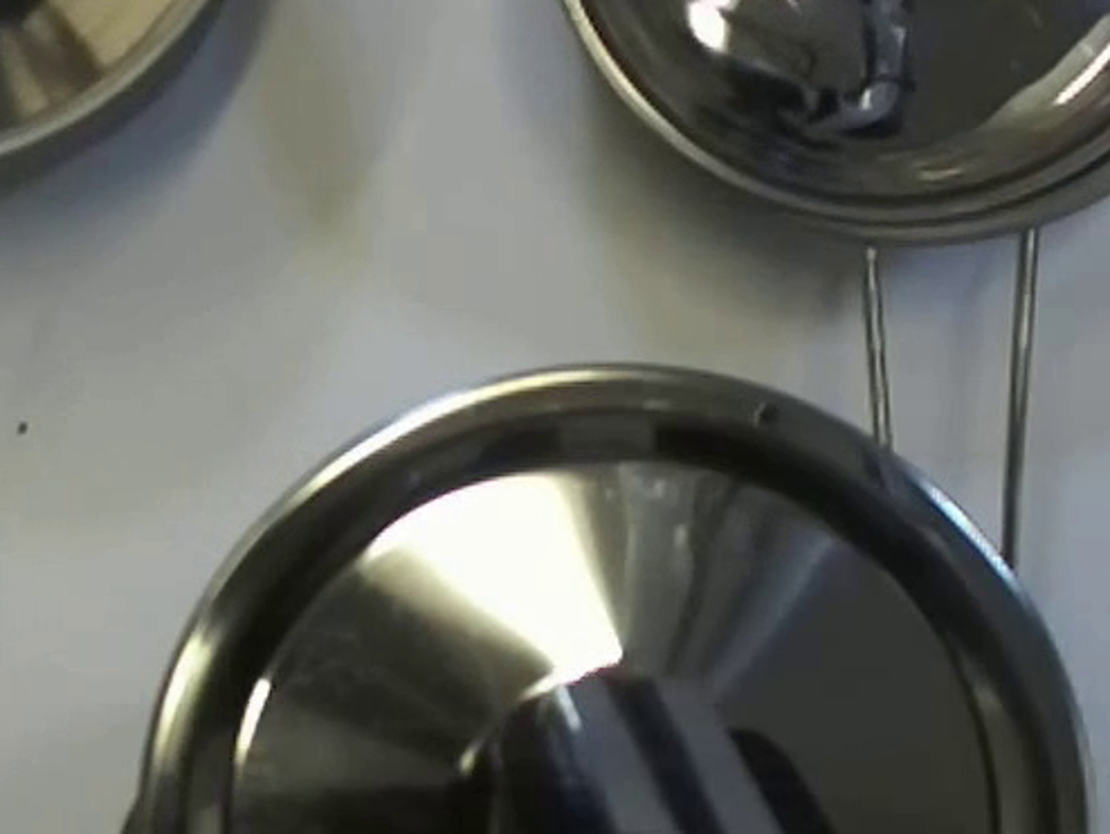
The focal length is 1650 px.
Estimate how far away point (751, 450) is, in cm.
18.3
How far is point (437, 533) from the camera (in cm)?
18.2
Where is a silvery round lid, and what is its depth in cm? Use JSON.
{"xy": [412, 706], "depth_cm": 18.2}
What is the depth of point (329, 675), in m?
0.183
